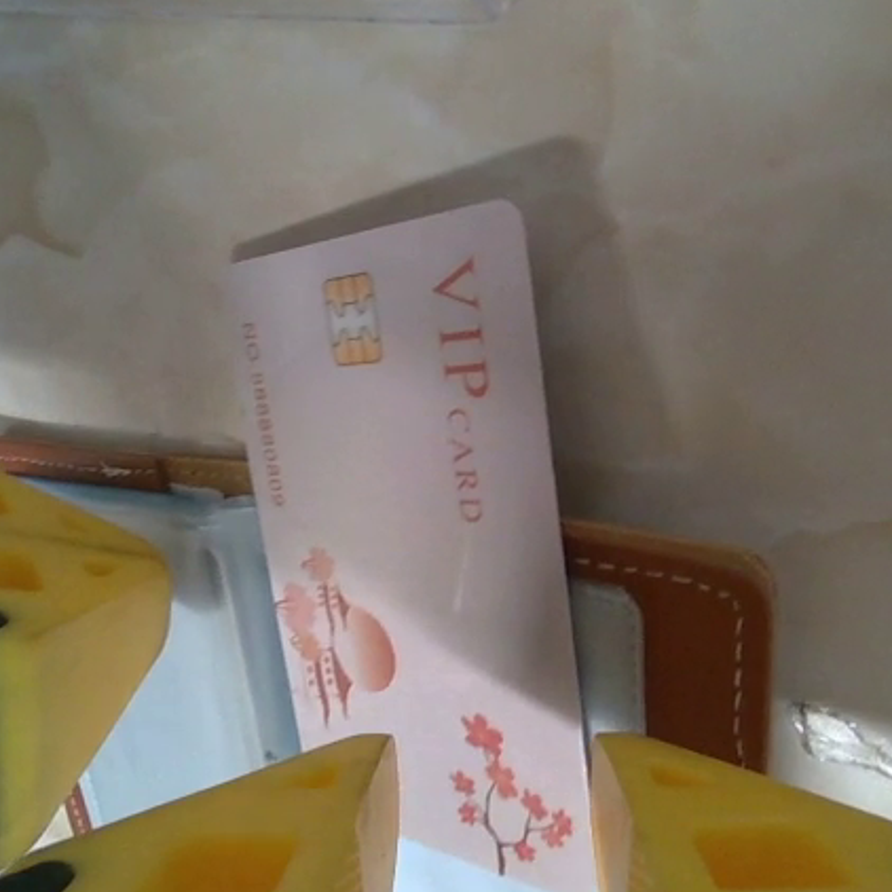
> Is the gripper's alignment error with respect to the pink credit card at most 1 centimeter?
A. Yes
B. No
B
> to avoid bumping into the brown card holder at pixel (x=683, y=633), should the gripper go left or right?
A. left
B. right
A
